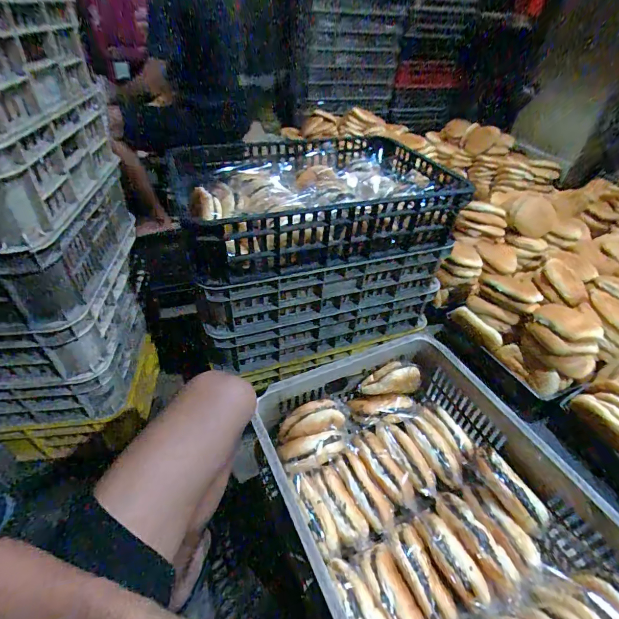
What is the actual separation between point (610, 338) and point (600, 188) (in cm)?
89.5

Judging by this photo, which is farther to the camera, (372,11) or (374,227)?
(372,11)

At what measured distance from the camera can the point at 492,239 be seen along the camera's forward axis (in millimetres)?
1238

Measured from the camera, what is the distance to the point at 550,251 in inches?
47.27

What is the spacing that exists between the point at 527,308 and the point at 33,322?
1.12m

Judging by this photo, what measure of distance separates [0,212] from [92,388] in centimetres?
35.2

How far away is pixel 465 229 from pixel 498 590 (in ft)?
3.31

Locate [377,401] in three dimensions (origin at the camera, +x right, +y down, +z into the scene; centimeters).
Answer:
(13.9, 18.7, 73.8)

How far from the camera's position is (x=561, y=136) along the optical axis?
1.72m

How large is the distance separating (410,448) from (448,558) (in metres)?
0.17

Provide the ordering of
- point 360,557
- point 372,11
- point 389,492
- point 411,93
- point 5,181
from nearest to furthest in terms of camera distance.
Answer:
point 5,181 → point 360,557 → point 389,492 → point 372,11 → point 411,93

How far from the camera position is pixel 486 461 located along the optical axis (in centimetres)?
63.3

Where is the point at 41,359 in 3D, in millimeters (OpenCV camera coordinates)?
(-456, 85, 613)

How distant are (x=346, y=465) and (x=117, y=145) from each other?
29.95 inches

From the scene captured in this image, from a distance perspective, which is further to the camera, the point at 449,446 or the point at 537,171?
the point at 537,171

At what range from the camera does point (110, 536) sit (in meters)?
0.38

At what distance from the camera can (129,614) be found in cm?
27.4

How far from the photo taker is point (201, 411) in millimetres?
502

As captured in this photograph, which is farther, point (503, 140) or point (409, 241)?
point (503, 140)

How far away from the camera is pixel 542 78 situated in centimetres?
167.2

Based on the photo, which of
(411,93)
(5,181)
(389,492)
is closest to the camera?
(5,181)

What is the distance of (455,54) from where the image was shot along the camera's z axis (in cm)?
228.2

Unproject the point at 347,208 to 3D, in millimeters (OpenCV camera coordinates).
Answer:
(71, -189, 678)
